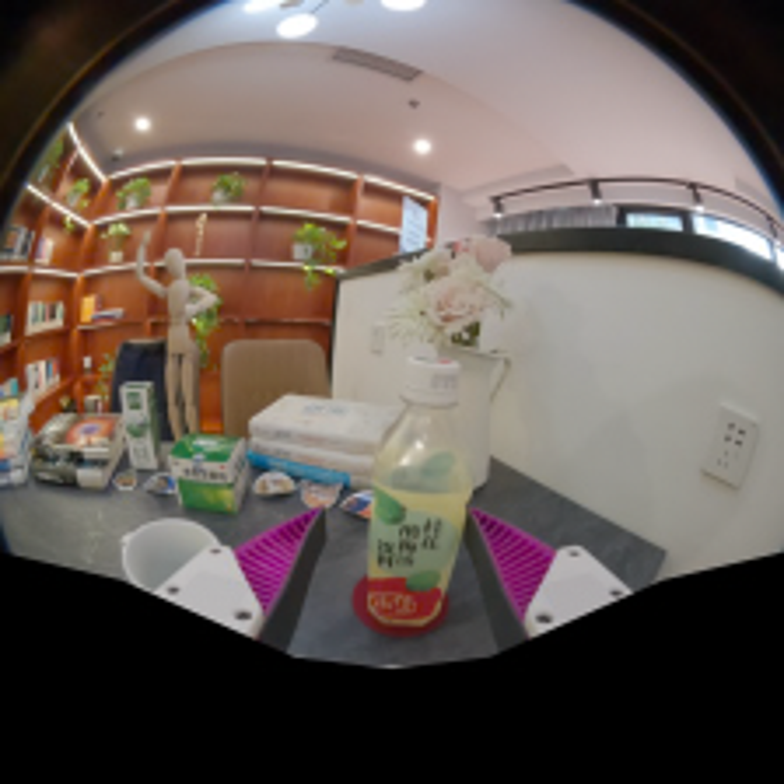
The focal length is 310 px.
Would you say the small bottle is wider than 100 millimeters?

nope

